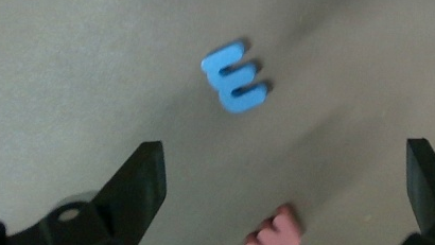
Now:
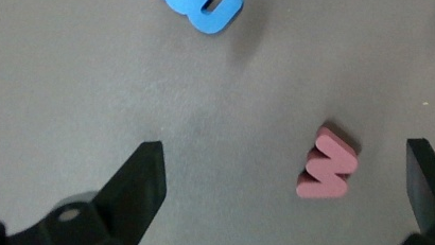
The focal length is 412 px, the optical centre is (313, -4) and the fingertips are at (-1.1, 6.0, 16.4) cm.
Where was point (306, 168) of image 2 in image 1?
[258, 235]
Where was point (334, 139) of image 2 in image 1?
[287, 219]
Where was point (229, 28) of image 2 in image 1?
[249, 111]
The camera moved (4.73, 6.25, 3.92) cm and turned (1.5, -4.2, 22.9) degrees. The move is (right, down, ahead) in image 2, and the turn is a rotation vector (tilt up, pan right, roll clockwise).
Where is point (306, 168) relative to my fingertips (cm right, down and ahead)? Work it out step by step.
Same point in image 1: (258, 235)
Lens distortion: small
With the camera's turn undone = (258, 235) rotated by (-1.5, 4.2, -22.9) degrees = (388, 246)
Parallax in x = 388 − 306 = 82 px
Pixels from centre = 388 − 313 = 75 px
Depth = (focal length × move right − pixels from centre × move ahead) / parallax = (412 × 4.73 − 75 × 3.92) / 82 = (1948.76 − 294) / 82 = 1654.76 / 82 = 20.2 cm
Right of the camera = (x − centre x) × depth / focal length = (306 − 313) × 20.2 / 412 = -0.3 cm
Down from the camera = (y − centre y) × depth / focal length = (168 − (-4)) × 20.2 / 412 = 8.4 cm
Offset = (right, down, depth) − fingertips = (-0.3, 8.4, 20.2) − (-1.1, 6.0, 16.4) = (0.8, 2.4, 3.8) cm
Between the fingers? no
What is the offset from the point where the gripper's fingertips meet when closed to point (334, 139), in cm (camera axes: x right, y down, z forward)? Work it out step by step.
Same point in image 1: (287, 219)
Lens distortion: small
With the camera's turn undone = (287, 219) rotated by (-1.5, 4.2, -22.9) degrees = (409, 221)
Parallax in y = 221 − 139 = 82 px
Pixels from centre = 221 − (-4) = 225 px
Depth = (focal length × move down − pixels from centre × move ahead) / parallax = (412 × 6.25 − 225 × 3.92) / 82 = (2575 − 882) / 82 = 1693 / 82 = 20.6 cm
Right of the camera = (x − centre x) × depth / focal length = (334 − 313) × 20.6 / 412 = 1.1 cm
Down from the camera = (y − centre y) × depth / focal length = (139 − (-4)) × 20.6 / 412 = 7.2 cm
Offset = (right, down, depth) − fingertips = (1.1, 7.2, 20.6) − (-1.1, 6.0, 16.4) = (2.2, 1.2, 4.2) cm
Between the fingers? no
